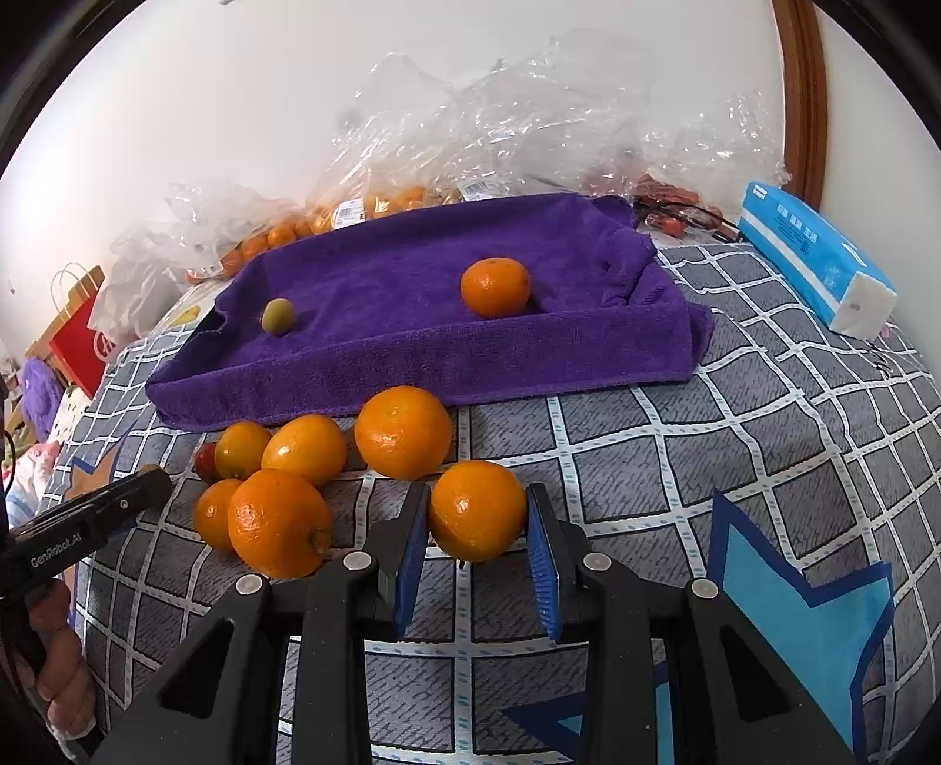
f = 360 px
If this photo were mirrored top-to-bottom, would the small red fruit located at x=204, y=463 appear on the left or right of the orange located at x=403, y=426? left
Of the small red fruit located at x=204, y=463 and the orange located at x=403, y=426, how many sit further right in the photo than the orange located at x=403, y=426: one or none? none
